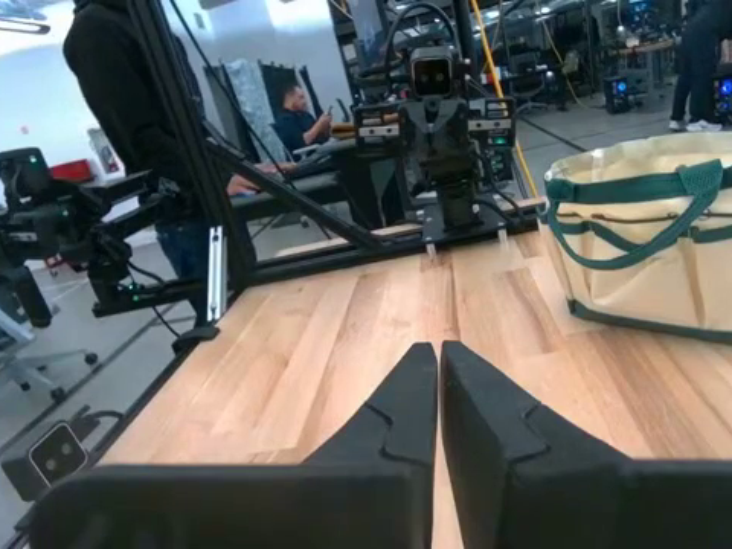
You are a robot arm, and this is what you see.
Q: What's the camera's distance to the table @ 319,343?
A: Approx. 56.0 cm.
Q: Say which is more distant from the camera: the bag @ 685,237 or the spot at pixel 664,336.
A: The spot at pixel 664,336.
Q: The spot at pixel 709,343 or the spot at pixel 34,34: which one is nearer the camera?
A: The spot at pixel 709,343.
